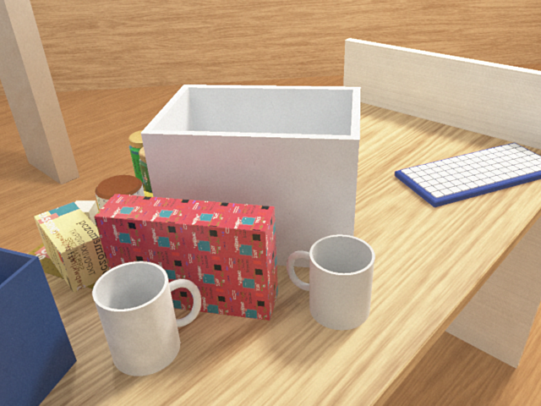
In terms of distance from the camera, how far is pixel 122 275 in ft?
2.04

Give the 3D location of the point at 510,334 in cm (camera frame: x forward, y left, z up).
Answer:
(132.4, -64.3, -35.1)

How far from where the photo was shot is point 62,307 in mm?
715

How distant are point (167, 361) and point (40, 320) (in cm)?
15.9

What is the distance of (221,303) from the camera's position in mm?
677

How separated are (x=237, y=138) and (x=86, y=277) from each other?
316 millimetres

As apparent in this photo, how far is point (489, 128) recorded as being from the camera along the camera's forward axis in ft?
3.70

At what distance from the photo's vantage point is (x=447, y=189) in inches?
35.94

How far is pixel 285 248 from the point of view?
75.5 cm

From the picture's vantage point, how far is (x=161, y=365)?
611mm

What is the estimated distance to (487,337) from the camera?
4.538 feet

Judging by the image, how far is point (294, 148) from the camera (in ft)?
2.17

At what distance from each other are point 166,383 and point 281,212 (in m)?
0.28

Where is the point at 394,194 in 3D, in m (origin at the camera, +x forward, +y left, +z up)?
(0.937, -0.235, 0.015)

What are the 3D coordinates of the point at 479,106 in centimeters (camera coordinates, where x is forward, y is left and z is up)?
(112.3, -47.4, 22.0)
